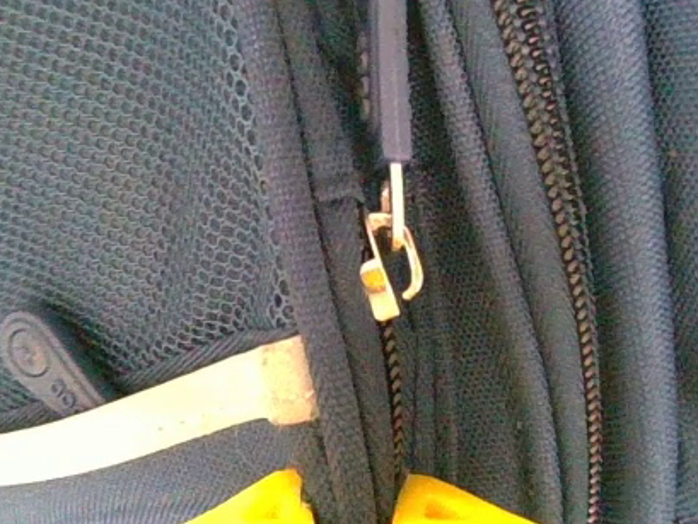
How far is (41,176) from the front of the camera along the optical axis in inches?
3.61

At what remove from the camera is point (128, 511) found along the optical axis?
0.109 m

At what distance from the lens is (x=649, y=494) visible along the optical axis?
0.107m

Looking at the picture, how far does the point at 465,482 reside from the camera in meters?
0.106

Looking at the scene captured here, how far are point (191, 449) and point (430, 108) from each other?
0.061 metres

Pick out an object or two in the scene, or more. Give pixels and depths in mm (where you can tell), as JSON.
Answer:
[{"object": "mesh side pocket", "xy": [5, 111]}, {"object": "metal zip slider", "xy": [393, 256], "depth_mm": 91}]

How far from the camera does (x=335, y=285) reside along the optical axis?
8.2 centimetres

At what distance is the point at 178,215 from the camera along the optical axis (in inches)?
3.43

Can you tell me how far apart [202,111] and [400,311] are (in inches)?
1.46

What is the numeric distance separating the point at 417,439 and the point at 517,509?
0.067ft

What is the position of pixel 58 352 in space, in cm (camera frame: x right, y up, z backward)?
(-4.3, -1.3, -9.9)

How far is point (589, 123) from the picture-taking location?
0.094 m

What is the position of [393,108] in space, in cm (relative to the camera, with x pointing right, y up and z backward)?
(0.6, 1.9, -8.5)

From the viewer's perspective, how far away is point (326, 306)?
0.260 ft

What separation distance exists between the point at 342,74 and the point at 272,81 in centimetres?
1.7
